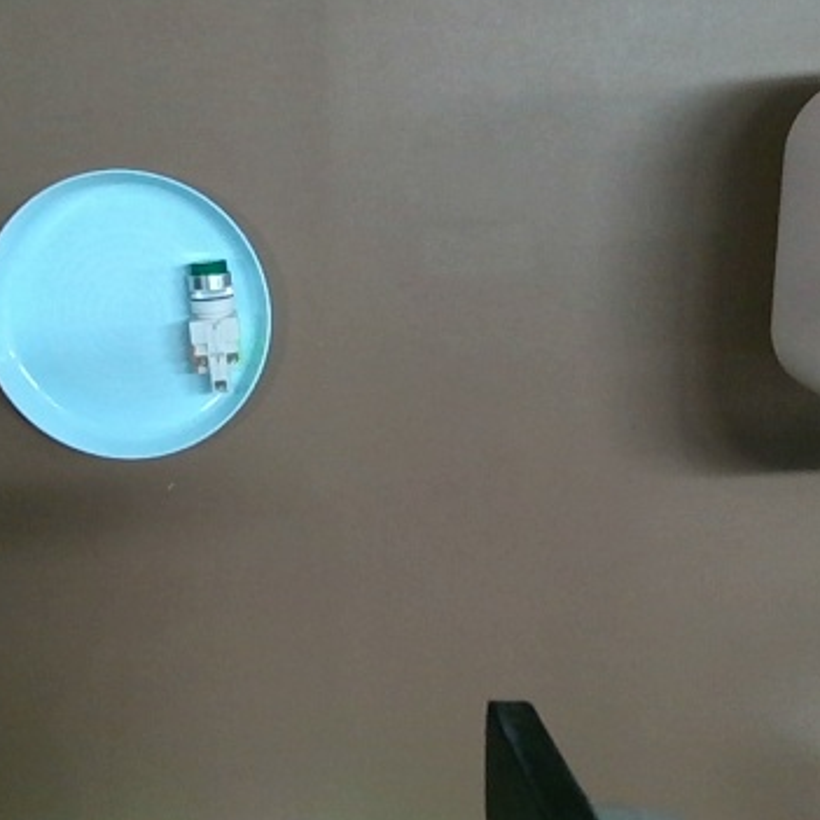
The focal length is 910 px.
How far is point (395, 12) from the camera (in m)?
0.543
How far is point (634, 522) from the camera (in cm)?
62.1
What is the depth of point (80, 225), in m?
0.571
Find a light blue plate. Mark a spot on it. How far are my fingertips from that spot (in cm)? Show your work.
Where the fingertips would meet: at (224, 726), depth ≈ 16.4 cm
Light blue plate: at (82, 297), depth ≈ 58.2 cm
Ahead = object depth - fingertip depth = 58.2 - 16.4 = 41.8 cm
Right of the fingertips ≈ -11.7 cm
Down from the fingertips ≈ -11.8 cm
Straight-line distance = sqrt(ahead^2 + right^2 + down^2) = sqrt(41.8^2 + (-11.7)^2 + (-11.8)^2) = 45.0 cm
